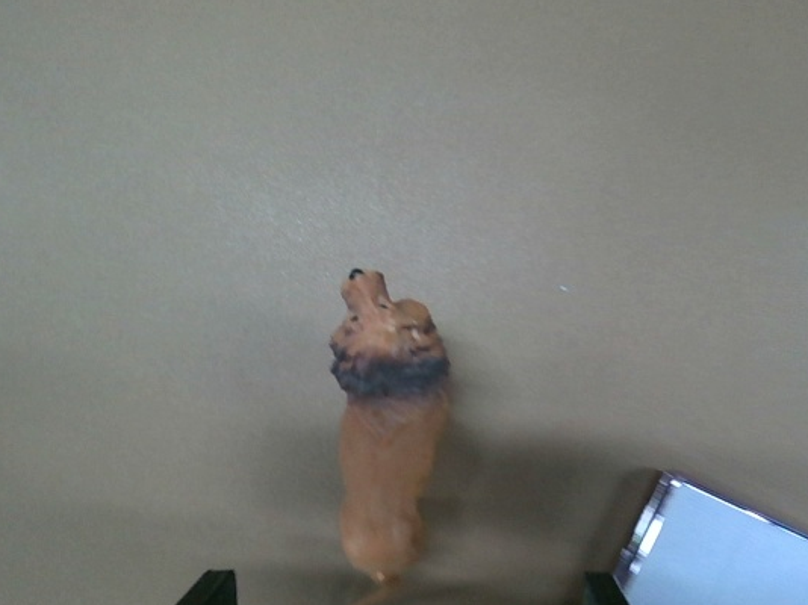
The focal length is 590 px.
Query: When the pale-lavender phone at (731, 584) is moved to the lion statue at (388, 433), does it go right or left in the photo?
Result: left
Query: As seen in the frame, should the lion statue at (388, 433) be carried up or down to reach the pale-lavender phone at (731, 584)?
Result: down
